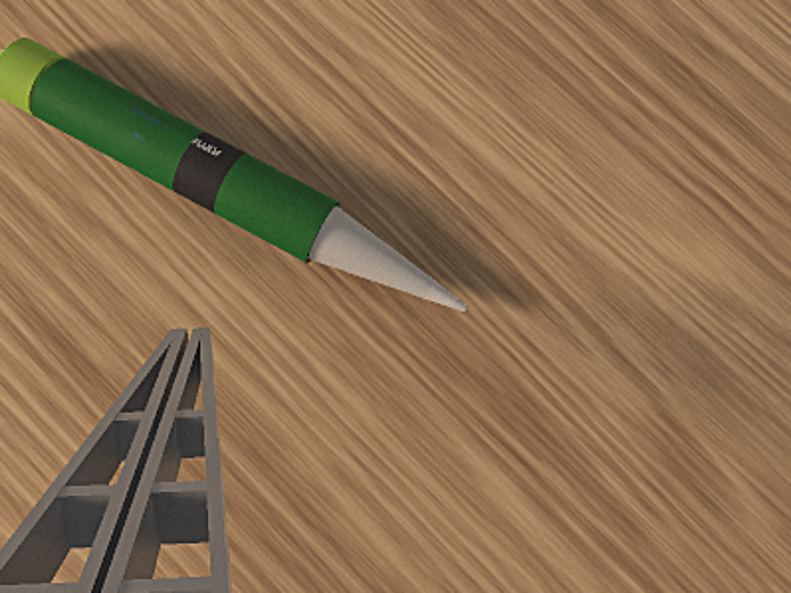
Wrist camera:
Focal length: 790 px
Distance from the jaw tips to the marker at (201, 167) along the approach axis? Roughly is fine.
4 centimetres more.
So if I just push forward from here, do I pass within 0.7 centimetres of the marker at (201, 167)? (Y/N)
N.
